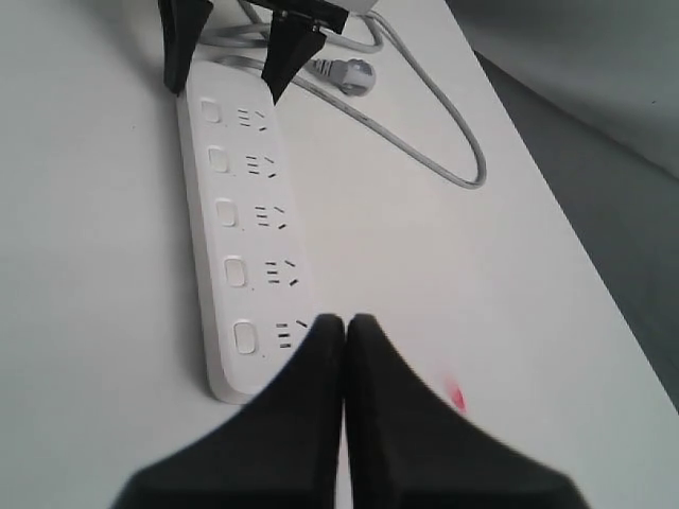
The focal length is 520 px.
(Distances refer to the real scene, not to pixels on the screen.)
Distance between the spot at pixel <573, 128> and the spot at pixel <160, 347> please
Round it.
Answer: Just about 79 centimeters.
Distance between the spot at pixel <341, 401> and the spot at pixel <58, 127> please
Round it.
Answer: Just about 32 centimeters.
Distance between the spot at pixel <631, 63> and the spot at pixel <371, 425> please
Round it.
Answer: Just about 89 centimeters.
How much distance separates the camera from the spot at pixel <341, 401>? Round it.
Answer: It's 10 centimeters away.
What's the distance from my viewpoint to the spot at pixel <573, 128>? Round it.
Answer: Its depth is about 88 centimeters.
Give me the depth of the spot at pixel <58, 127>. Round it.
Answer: Somewhere near 34 centimeters.
